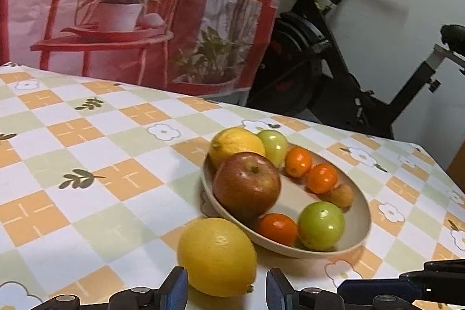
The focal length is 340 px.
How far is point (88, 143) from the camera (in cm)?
37.8
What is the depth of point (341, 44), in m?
1.49
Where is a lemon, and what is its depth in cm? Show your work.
Pixel: (218, 258)
Edge pixels: (177, 257), (256, 257)
Span in pixels = 256 − 177 = 79 px
Real span ≈ 5.7 cm
Distance = focal length × real span ÷ span in pixels = 340 × 5.7 ÷ 79 = 24.5 cm
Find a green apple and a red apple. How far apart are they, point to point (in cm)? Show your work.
Green apple: at (319, 220), depth ≈ 30.5 cm
Red apple: at (246, 185), depth ≈ 29.7 cm
Gap in the image plane ≈ 7.5 cm
Depth gap = 30.5 − 29.7 = 0.8 cm
Total distance = √(gap in the image plane² + depth gap²) = √(7.5² + 0.8²) = 7.5 cm
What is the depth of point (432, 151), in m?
1.37
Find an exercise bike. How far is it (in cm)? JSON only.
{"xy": [289, 84], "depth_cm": 144.4}
